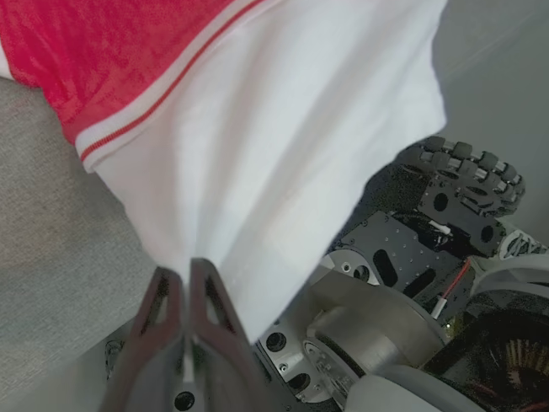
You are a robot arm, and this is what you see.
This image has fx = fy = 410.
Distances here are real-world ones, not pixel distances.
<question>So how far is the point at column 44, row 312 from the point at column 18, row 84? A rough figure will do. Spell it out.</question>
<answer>One hundred twenty-one millimetres</answer>
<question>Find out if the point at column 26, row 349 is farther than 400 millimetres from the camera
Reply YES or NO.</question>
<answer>NO</answer>
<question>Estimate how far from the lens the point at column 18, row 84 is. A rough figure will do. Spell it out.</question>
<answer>One hundred eighty-eight millimetres</answer>
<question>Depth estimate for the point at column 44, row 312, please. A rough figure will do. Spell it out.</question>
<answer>Two hundred seven millimetres</answer>
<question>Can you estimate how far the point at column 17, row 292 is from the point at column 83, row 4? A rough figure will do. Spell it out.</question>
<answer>One hundred fifty millimetres</answer>
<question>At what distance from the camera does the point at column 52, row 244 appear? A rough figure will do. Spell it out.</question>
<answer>Two hundred five millimetres</answer>
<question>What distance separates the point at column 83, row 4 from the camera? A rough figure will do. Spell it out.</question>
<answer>One hundred eighty-four millimetres</answer>
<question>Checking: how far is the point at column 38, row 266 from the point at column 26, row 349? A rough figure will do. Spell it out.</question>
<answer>Forty-nine millimetres</answer>
